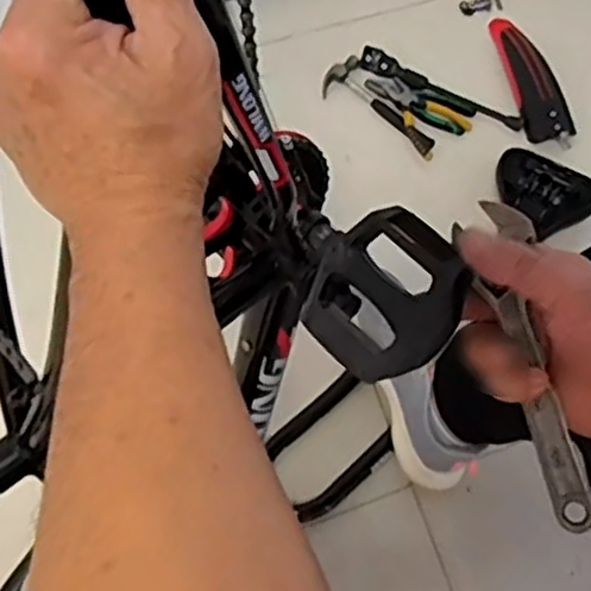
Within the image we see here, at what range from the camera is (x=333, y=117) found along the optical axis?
1.328 meters

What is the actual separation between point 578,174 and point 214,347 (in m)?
1.053

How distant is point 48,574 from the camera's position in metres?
0.244

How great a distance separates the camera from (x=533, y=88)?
124.1 cm

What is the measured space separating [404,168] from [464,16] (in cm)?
34.8

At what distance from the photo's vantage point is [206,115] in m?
0.304

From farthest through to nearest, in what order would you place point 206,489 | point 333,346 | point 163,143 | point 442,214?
point 442,214
point 333,346
point 163,143
point 206,489

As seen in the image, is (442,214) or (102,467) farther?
(442,214)

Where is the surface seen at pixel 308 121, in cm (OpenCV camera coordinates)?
(2.2, -29.9, 134.6)

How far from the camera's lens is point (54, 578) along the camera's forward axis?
0.787 ft

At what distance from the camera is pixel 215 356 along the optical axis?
28.0 centimetres

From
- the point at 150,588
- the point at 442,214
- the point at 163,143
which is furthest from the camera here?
the point at 442,214

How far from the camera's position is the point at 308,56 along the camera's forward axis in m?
1.356

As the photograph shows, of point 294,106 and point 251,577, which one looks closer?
point 251,577

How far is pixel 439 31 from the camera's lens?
4.592 ft

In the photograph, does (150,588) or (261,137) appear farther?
(261,137)

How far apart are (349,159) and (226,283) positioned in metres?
0.670

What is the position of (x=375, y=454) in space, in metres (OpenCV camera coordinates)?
(0.104, 0.202, 1.036)

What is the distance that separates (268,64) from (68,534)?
1182mm

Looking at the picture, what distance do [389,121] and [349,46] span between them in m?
0.183

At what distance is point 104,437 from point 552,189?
1021 millimetres

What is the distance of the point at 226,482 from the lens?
252mm

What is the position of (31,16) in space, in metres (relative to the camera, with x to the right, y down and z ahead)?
(-0.091, -0.098, 0.282)
